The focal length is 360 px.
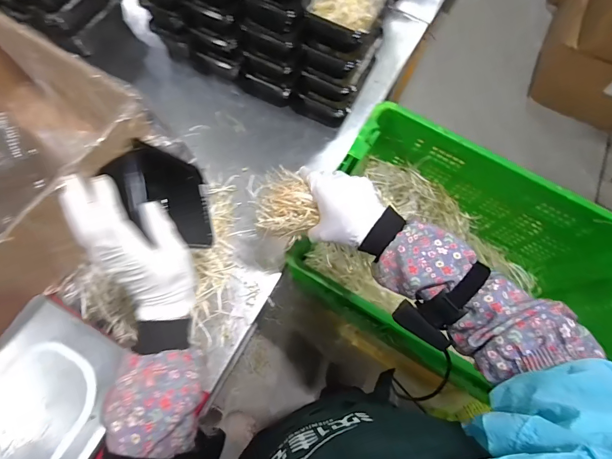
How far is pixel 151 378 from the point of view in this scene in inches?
13.44

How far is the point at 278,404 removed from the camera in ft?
4.348

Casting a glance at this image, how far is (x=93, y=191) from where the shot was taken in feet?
1.100

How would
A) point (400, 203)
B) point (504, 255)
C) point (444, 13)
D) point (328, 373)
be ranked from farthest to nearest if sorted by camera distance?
1. point (444, 13)
2. point (328, 373)
3. point (504, 255)
4. point (400, 203)

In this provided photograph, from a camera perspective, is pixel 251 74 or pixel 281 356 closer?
pixel 251 74

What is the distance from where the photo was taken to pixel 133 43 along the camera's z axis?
0.844 metres

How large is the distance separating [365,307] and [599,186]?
1.910 m

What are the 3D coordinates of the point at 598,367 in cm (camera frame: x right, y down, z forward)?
(24.8, 11.7, 31.9)

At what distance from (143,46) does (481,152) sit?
0.788m

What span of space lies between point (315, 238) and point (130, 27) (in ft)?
2.466

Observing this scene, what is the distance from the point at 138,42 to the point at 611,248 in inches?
44.42

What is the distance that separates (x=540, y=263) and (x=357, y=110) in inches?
22.98

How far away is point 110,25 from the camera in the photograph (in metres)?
0.861

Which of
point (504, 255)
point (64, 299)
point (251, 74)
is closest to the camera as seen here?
point (64, 299)

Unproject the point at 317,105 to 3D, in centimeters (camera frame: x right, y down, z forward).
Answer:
(2.2, -26.7, 77.8)

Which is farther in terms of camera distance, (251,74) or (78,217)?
(251,74)

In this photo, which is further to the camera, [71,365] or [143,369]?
[71,365]

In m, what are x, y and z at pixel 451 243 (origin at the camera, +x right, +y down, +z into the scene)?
(0.165, 0.016, 0.422)

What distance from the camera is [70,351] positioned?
529mm

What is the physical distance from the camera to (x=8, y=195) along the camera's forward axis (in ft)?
1.730

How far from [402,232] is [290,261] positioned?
0.813 ft

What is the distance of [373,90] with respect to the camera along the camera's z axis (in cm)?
82.6

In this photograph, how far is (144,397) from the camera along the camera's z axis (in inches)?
13.32
